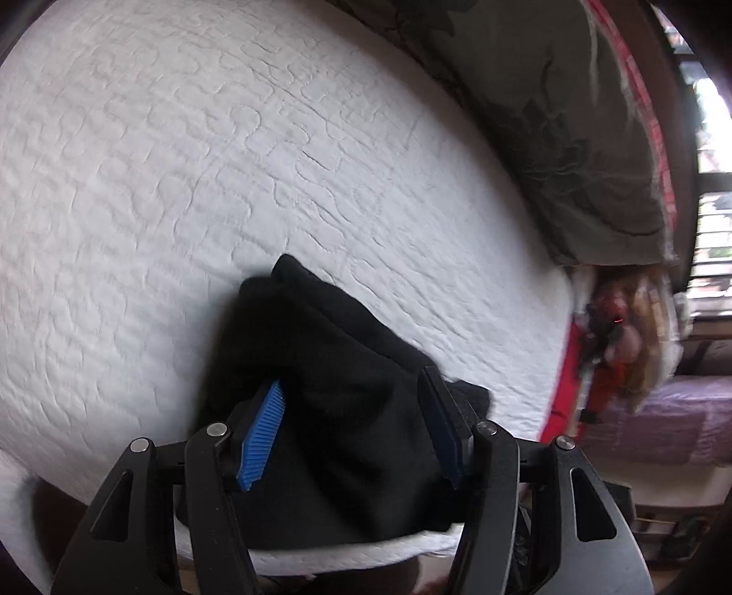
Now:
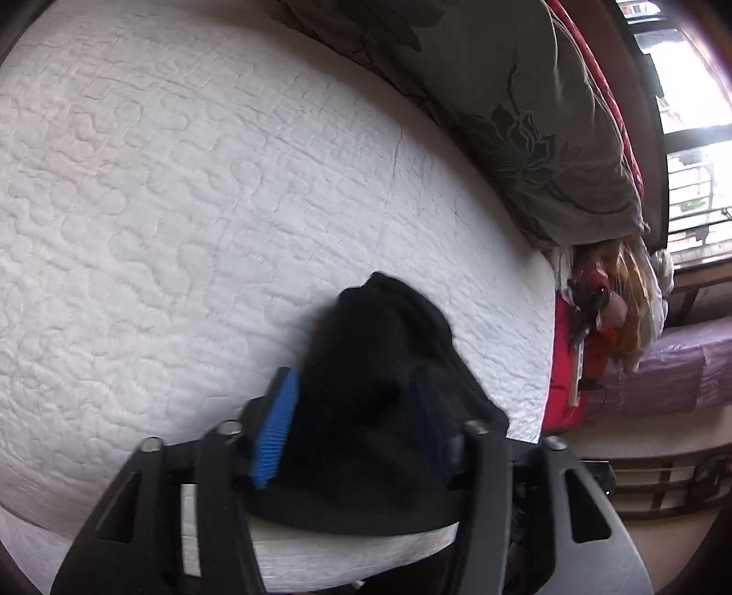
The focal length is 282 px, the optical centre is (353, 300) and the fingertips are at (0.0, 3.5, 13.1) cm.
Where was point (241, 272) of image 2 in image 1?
[217, 208]
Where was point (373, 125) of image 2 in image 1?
[393, 96]
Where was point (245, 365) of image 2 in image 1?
[199, 303]
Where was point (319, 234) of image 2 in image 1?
[309, 184]
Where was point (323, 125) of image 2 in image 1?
[337, 86]
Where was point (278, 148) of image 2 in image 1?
[284, 100]
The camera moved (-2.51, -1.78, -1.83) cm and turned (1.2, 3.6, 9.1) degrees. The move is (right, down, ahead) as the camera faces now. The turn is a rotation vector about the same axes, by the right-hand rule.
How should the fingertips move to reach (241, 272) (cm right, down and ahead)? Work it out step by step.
Same point in image 1: (217, 208)
Lens distortion: too large to triangulate
Depth: about 14.4 cm
Right of the camera: about -6.1 cm
Down from the camera: about -1.5 cm
Offset = (right, down, depth) - fingertips = (-6.1, -1.5, 14.4) - (0.0, 3.5, 13.1) = (-6.1, -5.0, 1.3) cm
Between the fingers? no
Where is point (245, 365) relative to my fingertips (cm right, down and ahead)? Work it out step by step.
Same point in image 1: (199, 303)
Lens distortion: too large to triangulate
Depth: about 14.0 cm
Right of the camera: about -5.8 cm
Down from the camera: about 3.5 cm
Offset = (right, down, depth) - fingertips = (-5.8, 3.5, 14.0) - (0.0, 3.5, 13.1) = (-5.8, 0.0, 0.9) cm
Between the fingers? no
